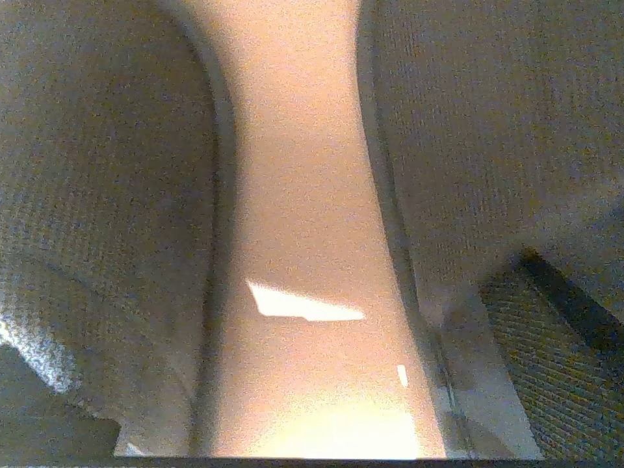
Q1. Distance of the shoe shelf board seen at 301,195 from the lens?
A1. 5.5 in or so.

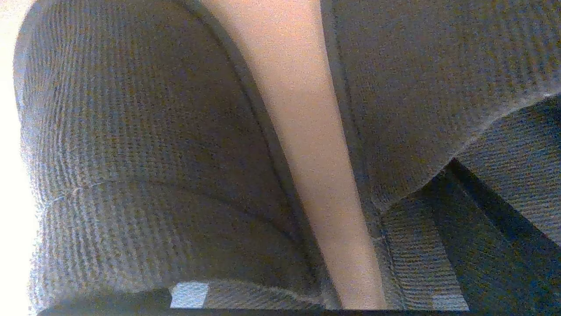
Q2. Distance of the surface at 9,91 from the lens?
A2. 4.8 in or so.

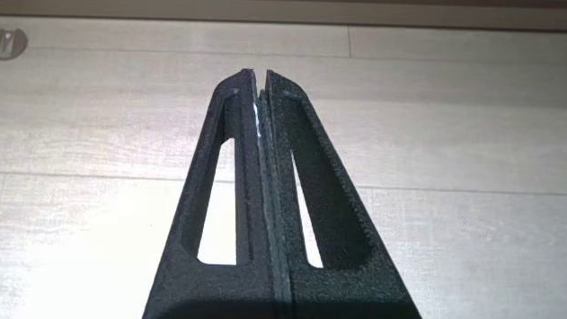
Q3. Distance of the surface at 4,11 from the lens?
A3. 31.7 in or so.

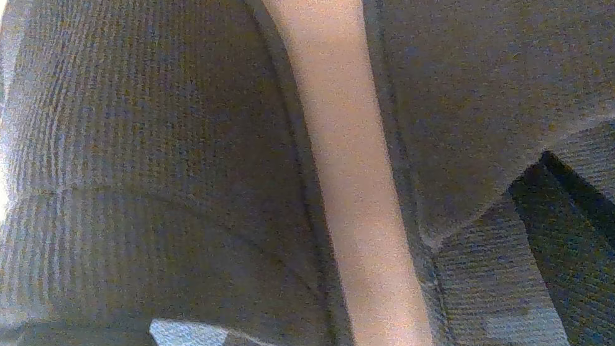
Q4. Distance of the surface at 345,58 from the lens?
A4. 5.7 in or so.

